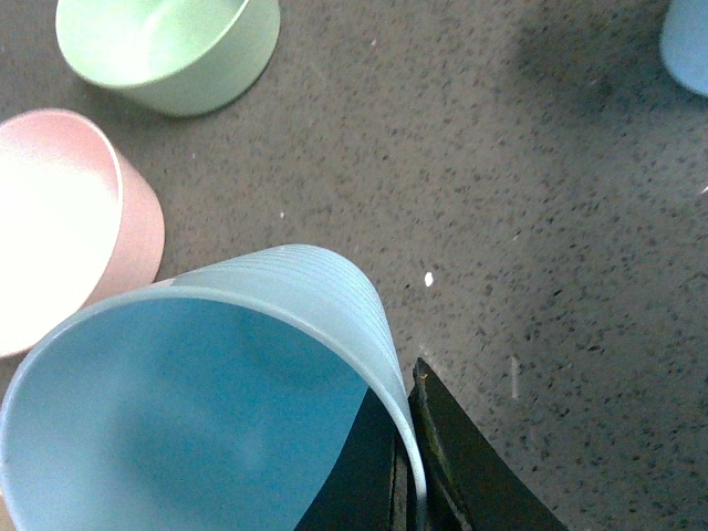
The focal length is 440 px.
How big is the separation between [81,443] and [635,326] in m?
0.18

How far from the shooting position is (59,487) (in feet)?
0.28

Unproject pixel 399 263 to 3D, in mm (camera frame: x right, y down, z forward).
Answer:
(21, -4, 202)

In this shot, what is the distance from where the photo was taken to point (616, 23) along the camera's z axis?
0.20 m

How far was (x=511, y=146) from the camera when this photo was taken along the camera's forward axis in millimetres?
196

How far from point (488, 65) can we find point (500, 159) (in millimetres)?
49

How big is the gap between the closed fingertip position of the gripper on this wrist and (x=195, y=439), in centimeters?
6.2

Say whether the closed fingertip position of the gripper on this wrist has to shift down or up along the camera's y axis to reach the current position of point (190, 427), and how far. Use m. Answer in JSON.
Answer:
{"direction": "down", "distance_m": 0.022}

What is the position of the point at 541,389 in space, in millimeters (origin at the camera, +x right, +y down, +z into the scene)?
(74, 47, 174)

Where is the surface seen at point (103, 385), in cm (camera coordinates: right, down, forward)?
(-5.6, 2.5, 9.8)

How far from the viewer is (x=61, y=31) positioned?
0.22 metres

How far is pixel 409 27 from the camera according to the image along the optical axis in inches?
8.80

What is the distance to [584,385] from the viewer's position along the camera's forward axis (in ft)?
0.56

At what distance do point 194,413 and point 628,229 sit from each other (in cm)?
17.4

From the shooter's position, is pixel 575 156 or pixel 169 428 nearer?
pixel 169 428

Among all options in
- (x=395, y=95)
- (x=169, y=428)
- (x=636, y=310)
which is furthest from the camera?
(x=395, y=95)

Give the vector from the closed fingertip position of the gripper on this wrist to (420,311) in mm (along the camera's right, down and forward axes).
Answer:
(21, -4, 93)

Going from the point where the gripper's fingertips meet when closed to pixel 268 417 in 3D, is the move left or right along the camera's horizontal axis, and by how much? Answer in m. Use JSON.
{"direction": "left", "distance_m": 0.036}

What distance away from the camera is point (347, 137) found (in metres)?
0.22

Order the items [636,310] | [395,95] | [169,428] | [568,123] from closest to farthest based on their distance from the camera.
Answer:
[169,428]
[636,310]
[568,123]
[395,95]

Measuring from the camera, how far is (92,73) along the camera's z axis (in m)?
0.21

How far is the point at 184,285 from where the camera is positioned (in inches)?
2.56

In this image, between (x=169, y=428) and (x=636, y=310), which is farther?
(x=636, y=310)

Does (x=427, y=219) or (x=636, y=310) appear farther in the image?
(x=427, y=219)

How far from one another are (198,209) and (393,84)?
119 mm

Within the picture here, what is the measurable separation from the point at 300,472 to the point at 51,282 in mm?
197

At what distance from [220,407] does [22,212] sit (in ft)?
0.66
